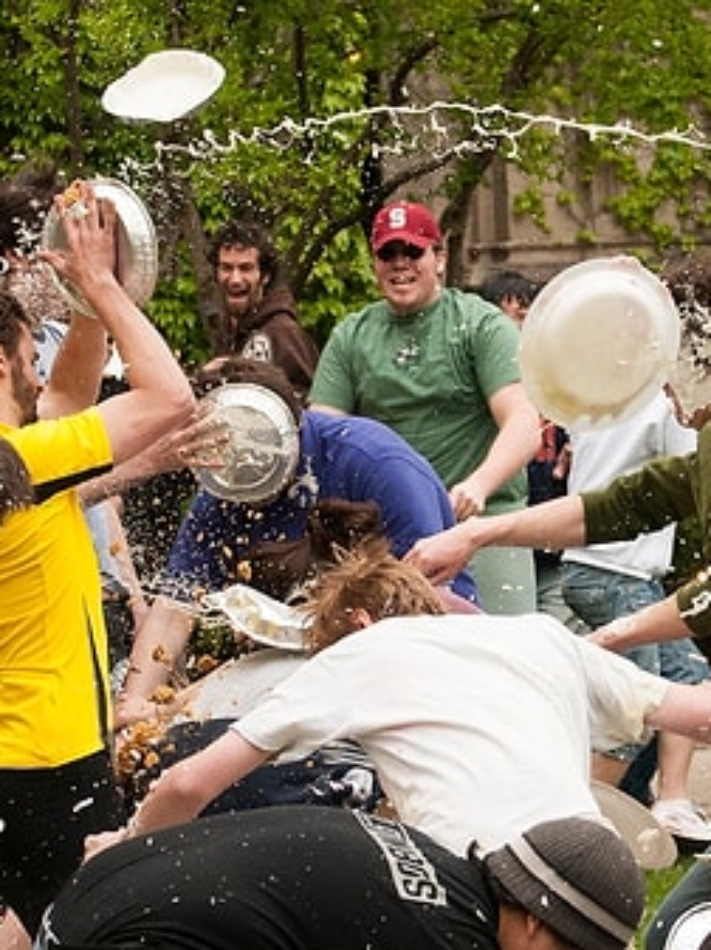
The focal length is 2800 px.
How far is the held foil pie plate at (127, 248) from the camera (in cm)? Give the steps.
Edge pixels: (91, 179), (91, 314)
Actual size ≈ 28.0 cm
Size in pixels = 314 − 179 = 135 px
Distance = focal length × actual size / size in pixels = 2800 × 28.0 / 135 = 580.7 cm
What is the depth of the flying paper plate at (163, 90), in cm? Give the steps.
Edge pixels: (122, 119), (207, 54)
Actual size ≈ 34.4 cm
Size in pixels = √((207 − 122)² + (119 − 54)²) = 107 px
Distance = focal length × actual size / size in pixels = 2800 × 34.4 / 107 = 900.2 cm
